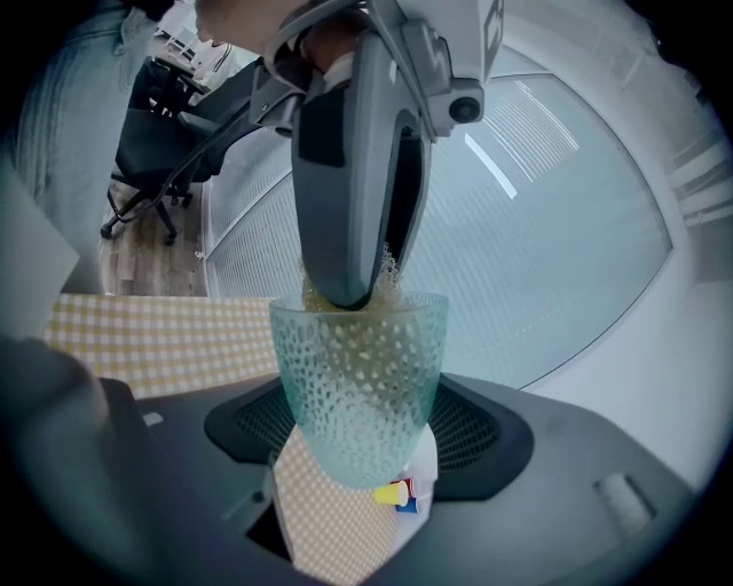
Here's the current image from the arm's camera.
please estimate depth for the spot at pixel x=333, y=428
=> 6.2 cm
Report the depth value at the cup @ x=356, y=385.
=> 5.7 cm
camera to the spot at pixel x=367, y=422 longer than camera to the spot at pixel x=502, y=215?
=> no
Say whether the spot at pixel x=455, y=145 is located less than 20 cm from the camera that shot this.
=> no
